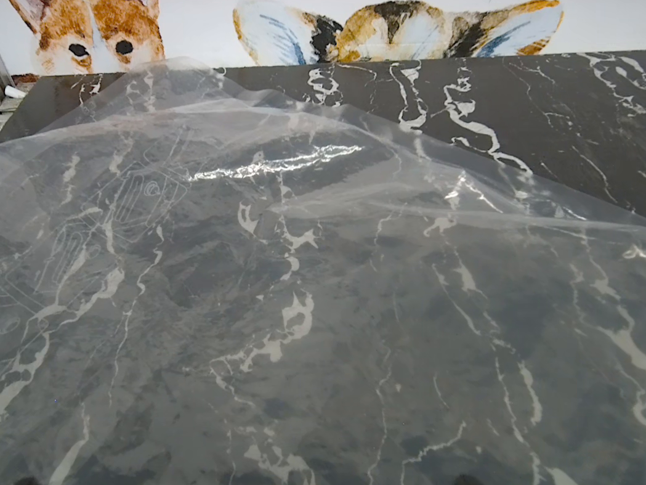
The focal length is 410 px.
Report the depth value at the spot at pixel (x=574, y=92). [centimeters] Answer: 36.7
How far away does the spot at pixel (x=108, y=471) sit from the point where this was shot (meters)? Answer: 0.152
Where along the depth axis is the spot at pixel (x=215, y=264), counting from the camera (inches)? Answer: 9.0
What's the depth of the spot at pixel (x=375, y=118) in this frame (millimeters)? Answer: 334
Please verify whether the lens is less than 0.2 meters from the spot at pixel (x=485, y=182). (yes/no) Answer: no
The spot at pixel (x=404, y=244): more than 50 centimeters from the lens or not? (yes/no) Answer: no
